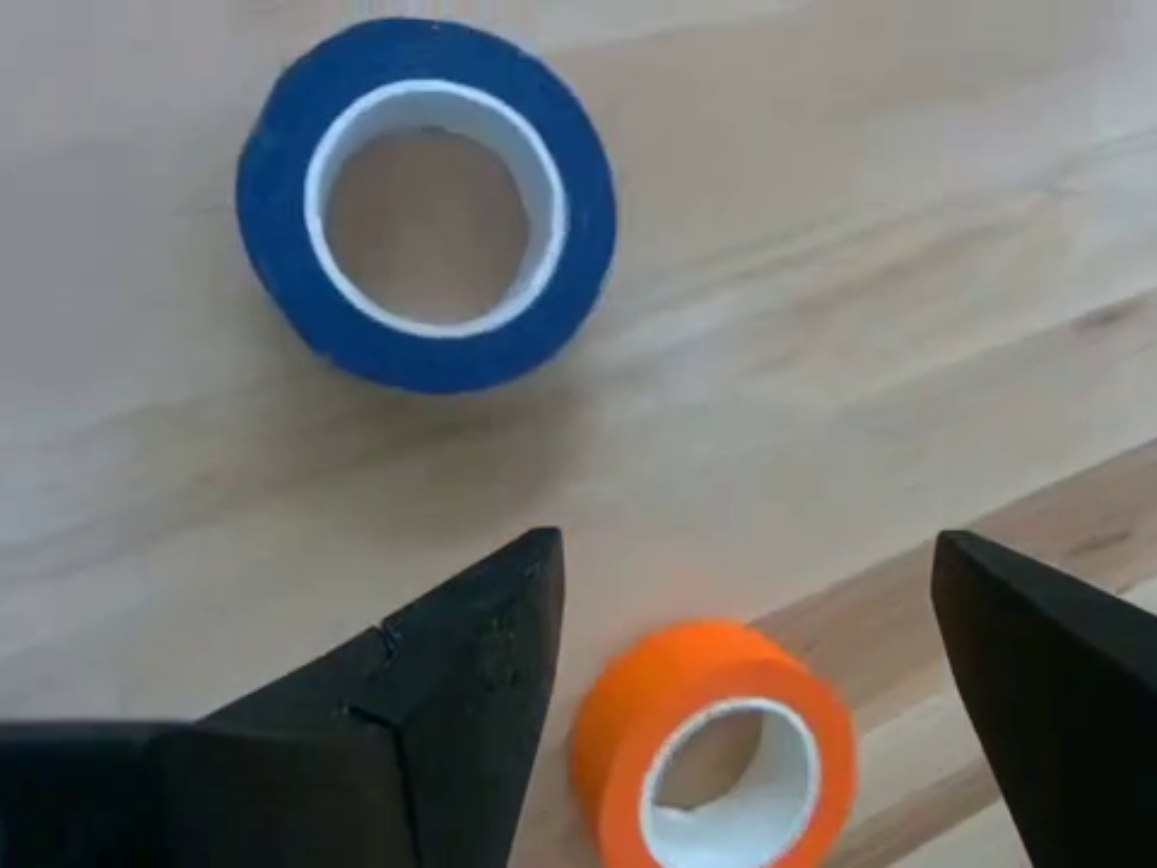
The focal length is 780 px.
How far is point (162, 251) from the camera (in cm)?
13.6
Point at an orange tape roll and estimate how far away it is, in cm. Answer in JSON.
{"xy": [702, 673], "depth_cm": 16.1}
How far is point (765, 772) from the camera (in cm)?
19.2
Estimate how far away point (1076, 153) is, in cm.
20.8
